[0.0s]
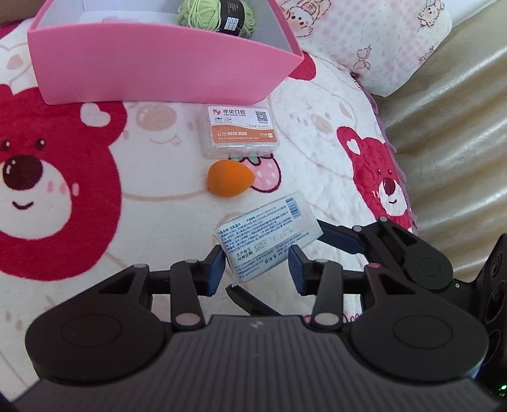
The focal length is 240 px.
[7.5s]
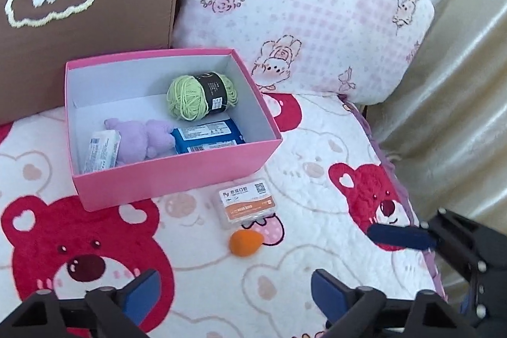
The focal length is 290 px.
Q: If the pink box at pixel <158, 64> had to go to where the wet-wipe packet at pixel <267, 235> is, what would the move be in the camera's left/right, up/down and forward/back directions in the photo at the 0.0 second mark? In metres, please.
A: 0.100 m right, 0.150 m down, 0.034 m back
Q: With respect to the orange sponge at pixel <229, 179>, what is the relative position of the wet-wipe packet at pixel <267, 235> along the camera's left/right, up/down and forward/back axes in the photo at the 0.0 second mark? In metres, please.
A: 0.033 m right, 0.042 m down, 0.081 m back
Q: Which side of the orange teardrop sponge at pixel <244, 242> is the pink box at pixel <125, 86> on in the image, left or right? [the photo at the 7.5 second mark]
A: Left
